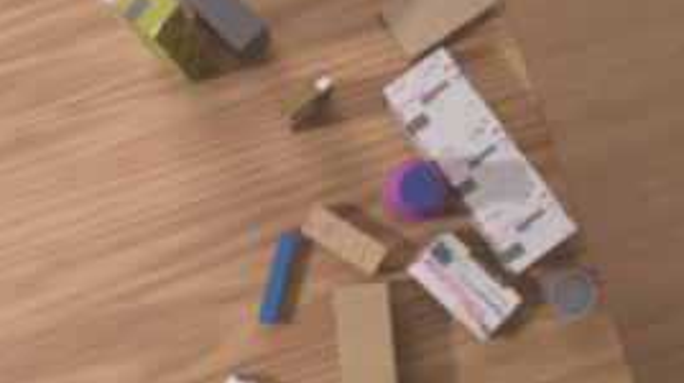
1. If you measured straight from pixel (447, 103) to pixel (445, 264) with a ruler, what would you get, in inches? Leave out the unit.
5.0
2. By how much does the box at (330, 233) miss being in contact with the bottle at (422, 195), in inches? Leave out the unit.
0.9
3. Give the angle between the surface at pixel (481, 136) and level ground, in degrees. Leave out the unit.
0
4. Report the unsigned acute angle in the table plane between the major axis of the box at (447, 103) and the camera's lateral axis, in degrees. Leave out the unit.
54
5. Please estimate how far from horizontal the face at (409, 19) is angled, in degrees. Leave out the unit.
0
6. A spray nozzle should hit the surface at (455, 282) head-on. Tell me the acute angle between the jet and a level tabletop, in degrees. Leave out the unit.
90
